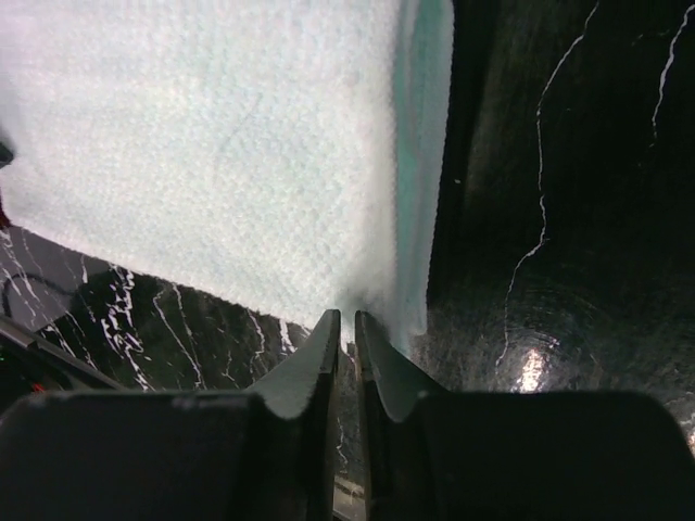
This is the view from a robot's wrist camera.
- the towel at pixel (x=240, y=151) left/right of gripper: Left
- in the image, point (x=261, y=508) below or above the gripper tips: Below
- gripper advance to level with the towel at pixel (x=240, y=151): 0.037 metres
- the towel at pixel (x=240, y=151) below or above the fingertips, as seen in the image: Above
